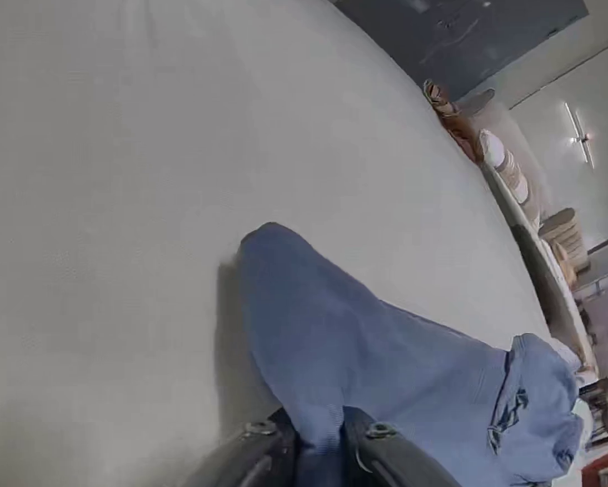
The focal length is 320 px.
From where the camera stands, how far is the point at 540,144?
110.98 inches

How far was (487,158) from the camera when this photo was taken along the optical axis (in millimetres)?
2342

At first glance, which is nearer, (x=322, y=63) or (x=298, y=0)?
(x=322, y=63)

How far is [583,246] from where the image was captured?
3840 mm

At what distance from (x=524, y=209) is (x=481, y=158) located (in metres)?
2.418

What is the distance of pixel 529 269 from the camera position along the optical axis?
61.29 inches

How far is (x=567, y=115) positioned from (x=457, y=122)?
2959mm

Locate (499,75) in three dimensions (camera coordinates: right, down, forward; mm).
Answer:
(1806, -1670, 2377)

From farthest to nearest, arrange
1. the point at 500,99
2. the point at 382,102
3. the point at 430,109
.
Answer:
1. the point at 500,99
2. the point at 430,109
3. the point at 382,102

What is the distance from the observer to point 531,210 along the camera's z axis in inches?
112.75

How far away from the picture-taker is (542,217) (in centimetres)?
361.5

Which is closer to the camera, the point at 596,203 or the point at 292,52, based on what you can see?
the point at 292,52

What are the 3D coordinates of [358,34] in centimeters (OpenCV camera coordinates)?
(14.4, -61.5, 79.5)

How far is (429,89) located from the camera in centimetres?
109.2

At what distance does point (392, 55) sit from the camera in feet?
8.008

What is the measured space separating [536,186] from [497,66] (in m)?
1.520

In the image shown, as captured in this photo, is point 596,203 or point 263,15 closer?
point 263,15

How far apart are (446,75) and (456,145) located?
7.307ft

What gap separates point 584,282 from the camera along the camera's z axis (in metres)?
4.577

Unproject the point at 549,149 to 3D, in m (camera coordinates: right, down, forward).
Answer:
(2.799, -1.190, 2.841)

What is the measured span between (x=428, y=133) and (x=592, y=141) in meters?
3.855

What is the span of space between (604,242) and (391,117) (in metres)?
6.032

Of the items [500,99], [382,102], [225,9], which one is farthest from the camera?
[500,99]
